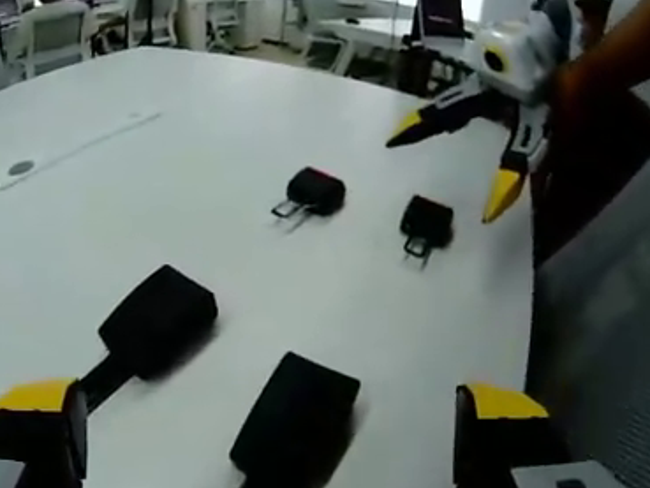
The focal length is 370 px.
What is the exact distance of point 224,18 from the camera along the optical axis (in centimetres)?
380.8

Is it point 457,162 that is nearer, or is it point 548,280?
point 548,280

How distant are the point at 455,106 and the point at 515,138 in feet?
0.246

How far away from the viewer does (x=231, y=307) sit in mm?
270

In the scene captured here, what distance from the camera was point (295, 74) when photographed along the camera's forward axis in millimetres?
795

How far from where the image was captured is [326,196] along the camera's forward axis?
1.195 ft

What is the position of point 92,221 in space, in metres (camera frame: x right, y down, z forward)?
(-0.229, -0.019, 0.318)

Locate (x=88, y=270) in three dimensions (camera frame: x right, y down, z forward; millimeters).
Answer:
(-196, 27, 269)

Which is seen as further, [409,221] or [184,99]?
[184,99]

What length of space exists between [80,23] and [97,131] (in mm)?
2423

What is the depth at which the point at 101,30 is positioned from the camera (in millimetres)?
2313

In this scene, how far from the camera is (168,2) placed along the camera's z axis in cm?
249.6

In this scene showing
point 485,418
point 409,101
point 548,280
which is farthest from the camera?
point 409,101

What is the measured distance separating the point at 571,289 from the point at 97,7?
13.274 feet

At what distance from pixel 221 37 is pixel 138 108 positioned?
4.218 metres

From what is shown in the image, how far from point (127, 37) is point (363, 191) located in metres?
3.010

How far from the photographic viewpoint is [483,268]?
34.4 cm

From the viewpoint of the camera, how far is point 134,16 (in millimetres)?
2313

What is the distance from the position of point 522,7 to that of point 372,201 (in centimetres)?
386.4

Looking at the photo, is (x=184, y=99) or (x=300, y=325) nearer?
(x=300, y=325)

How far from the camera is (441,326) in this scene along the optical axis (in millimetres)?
282

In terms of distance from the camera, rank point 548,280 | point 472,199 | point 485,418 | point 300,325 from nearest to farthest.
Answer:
1. point 485,418
2. point 300,325
3. point 548,280
4. point 472,199

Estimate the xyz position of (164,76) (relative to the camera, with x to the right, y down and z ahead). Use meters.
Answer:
(-0.353, -0.375, 0.719)
